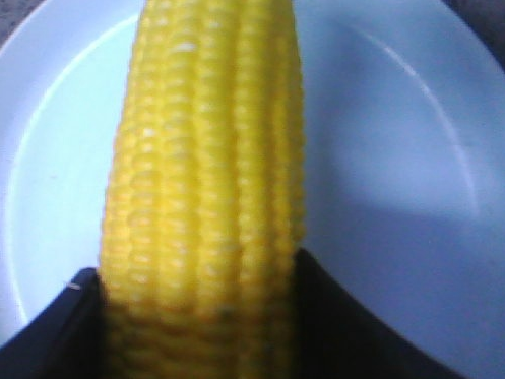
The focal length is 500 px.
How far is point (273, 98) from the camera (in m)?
0.11
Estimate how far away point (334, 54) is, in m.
0.15
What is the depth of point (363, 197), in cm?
15.0
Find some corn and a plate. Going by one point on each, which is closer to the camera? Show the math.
Corn: pixel (203, 229), depth ≈ 10.3 cm
Plate: pixel (413, 107), depth ≈ 14.5 cm
Comparison: 10.3 < 14.5
Closer: corn
